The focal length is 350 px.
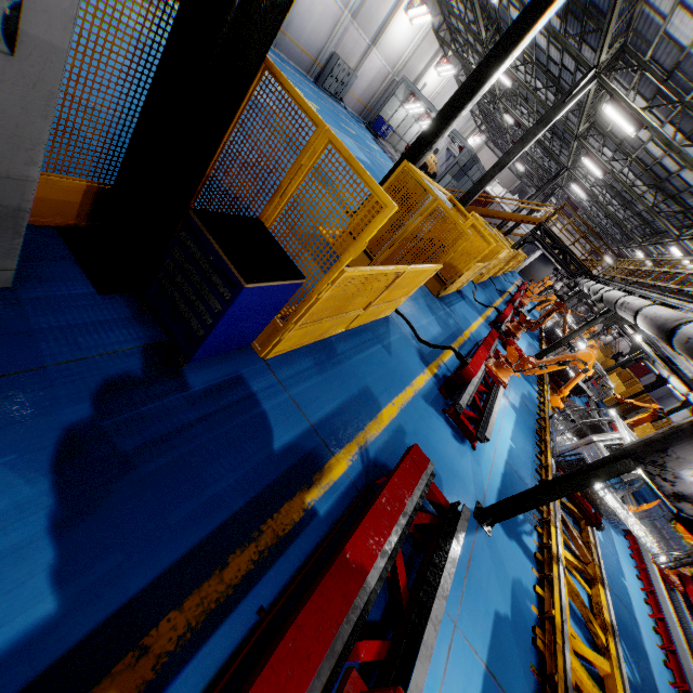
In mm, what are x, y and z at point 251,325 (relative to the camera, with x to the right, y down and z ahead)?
(-928, -207, 3393)

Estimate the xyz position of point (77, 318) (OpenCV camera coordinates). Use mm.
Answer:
(-2254, -231, 2902)

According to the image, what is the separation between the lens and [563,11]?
1277 centimetres

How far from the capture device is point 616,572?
7.21 m

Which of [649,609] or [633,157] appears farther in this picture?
[633,157]

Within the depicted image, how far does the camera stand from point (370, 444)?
4.45 metres

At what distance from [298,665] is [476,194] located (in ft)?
55.3

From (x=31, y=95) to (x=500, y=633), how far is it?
610 centimetres

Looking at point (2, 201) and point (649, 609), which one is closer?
point (2, 201)

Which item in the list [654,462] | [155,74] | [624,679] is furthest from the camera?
[624,679]

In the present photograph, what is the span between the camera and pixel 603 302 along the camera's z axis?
32.2 feet

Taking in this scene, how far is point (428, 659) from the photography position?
2699 mm

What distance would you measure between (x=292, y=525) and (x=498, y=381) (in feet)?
22.7

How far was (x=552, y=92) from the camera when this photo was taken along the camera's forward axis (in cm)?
2075

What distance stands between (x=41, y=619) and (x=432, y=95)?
141ft

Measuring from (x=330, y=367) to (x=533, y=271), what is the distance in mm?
50842

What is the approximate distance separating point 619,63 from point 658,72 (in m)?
2.02

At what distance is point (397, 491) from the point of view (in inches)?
130

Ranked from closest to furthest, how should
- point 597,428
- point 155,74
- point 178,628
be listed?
point 178,628 < point 155,74 < point 597,428

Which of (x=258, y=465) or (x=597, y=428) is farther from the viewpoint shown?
(x=597, y=428)

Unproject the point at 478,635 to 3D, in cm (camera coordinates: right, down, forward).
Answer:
(141, 309, 371)

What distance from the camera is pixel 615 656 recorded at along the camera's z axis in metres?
4.81

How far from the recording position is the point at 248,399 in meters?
3.58
